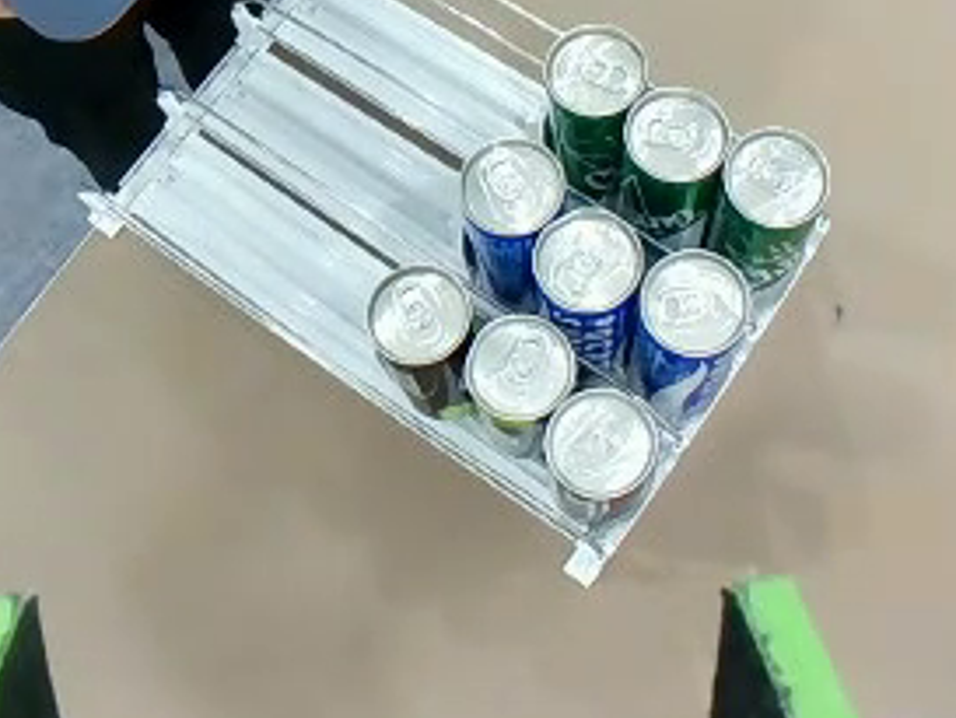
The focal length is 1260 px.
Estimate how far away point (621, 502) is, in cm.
65.9
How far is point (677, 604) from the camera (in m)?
0.654
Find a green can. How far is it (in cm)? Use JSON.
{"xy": [775, 173], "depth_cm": 58.4}
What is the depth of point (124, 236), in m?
0.781
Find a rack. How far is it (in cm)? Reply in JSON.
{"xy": [299, 176], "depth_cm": 77.4}
